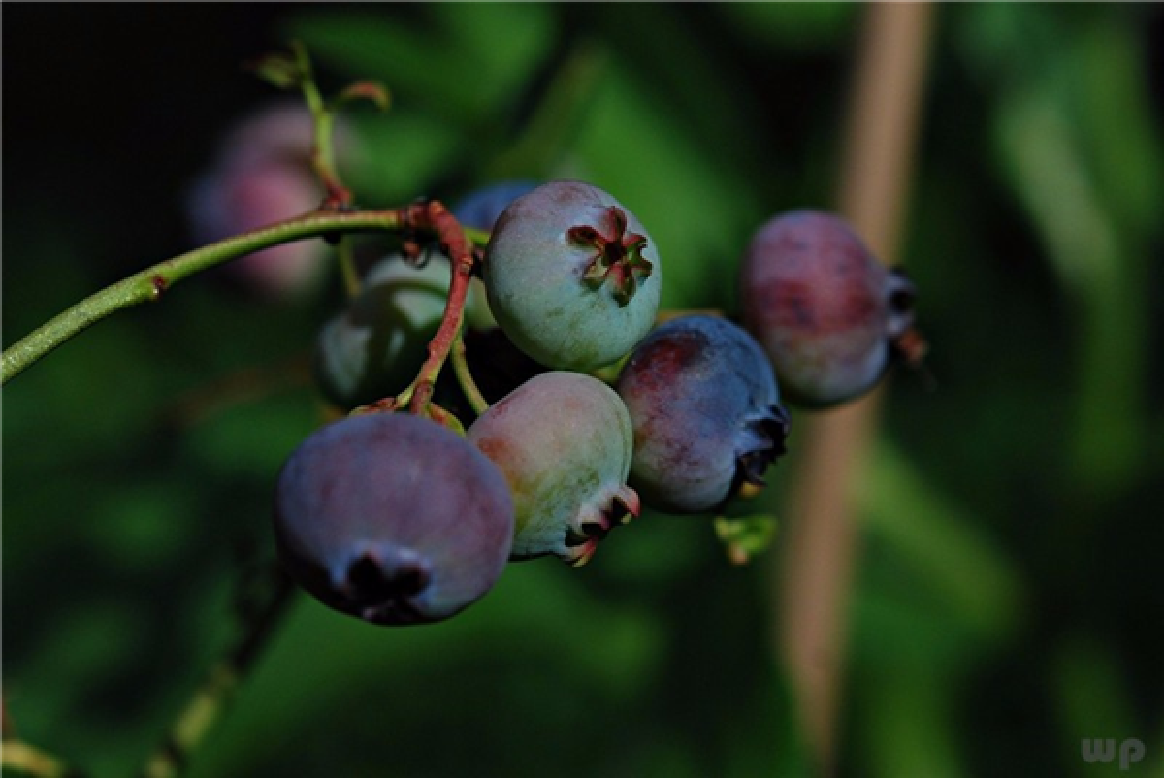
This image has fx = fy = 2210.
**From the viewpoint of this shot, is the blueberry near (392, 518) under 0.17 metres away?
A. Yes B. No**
A. Yes

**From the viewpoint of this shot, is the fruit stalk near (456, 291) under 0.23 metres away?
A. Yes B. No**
A. Yes

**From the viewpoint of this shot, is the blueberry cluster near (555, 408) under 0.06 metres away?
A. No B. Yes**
A. No

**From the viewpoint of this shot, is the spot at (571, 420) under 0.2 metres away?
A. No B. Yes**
B. Yes

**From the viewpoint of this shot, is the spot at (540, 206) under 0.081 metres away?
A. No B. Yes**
A. No

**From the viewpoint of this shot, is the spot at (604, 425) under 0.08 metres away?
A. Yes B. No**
B. No

